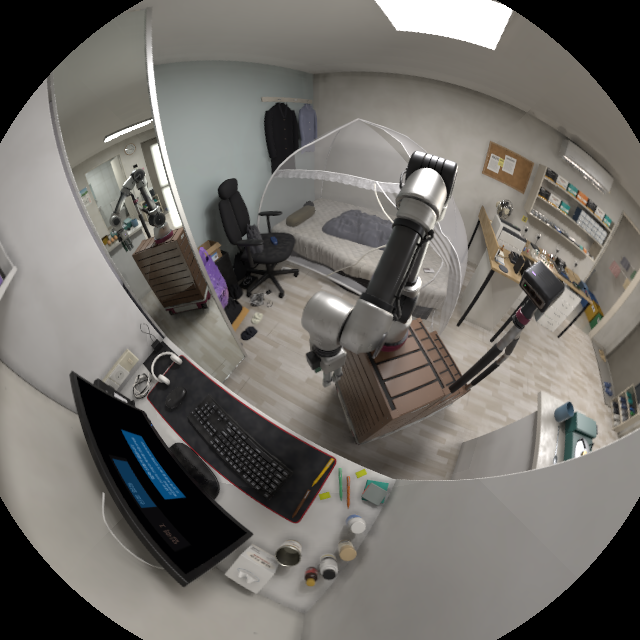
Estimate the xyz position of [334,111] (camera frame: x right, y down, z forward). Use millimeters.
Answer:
(191, -2741, 1969)

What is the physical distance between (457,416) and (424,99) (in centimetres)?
326.6

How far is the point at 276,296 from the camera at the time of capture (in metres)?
2.194

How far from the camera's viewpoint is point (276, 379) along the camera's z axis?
163.8 centimetres

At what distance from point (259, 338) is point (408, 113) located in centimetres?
303.1

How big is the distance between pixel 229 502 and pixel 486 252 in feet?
8.580

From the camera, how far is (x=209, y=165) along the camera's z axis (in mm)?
1425

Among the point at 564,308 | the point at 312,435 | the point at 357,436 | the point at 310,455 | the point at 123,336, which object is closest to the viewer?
the point at 310,455

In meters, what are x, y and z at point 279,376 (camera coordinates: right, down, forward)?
(-0.315, 0.439, 1.655)

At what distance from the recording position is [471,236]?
7.673ft

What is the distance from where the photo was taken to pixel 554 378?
1.448 meters

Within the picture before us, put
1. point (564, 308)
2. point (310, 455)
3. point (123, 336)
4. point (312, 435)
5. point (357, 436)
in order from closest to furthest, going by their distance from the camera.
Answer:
point (310, 455), point (123, 336), point (357, 436), point (312, 435), point (564, 308)

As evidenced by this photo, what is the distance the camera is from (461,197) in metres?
2.066

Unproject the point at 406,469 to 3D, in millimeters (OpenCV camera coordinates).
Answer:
(592, 1024, 1186)

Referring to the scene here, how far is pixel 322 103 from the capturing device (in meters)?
1.925

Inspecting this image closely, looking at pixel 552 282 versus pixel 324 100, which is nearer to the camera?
pixel 552 282

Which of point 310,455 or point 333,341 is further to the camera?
point 310,455

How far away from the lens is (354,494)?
558 mm

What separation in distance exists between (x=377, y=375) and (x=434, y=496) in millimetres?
480

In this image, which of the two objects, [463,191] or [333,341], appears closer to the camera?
[333,341]

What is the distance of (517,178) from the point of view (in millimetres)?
1430

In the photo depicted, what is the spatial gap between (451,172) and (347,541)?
99.5 cm

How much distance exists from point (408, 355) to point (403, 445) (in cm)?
93.0
